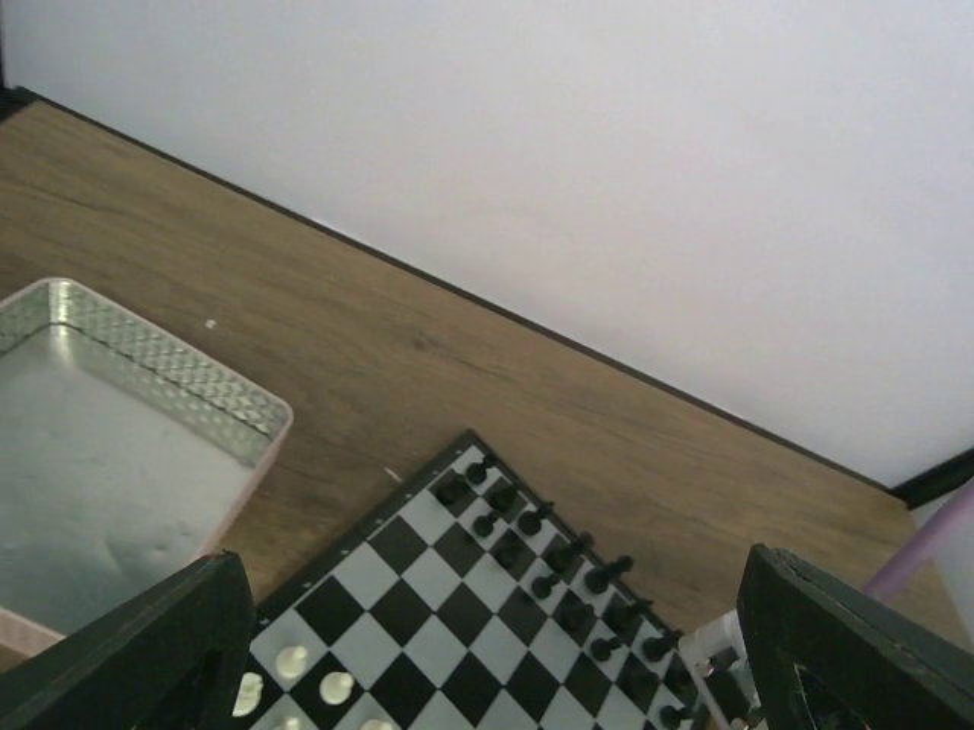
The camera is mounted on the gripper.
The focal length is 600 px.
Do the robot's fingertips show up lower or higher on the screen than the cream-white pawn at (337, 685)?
Higher
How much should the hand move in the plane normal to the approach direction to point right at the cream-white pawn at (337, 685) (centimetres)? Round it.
Left by 9 centimetres; down by 22 centimetres
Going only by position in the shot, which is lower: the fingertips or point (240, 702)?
Point (240, 702)
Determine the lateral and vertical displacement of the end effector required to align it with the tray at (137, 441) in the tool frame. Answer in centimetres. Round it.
Left by 22 centimetres; down by 13 centimetres
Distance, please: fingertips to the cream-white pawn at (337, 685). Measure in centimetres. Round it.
28 centimetres
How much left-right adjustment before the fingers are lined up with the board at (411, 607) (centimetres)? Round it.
Left by 5 centimetres
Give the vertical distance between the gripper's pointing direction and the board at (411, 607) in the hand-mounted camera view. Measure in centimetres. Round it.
Down by 23 centimetres
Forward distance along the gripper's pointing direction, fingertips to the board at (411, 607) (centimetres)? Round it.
21 centimetres
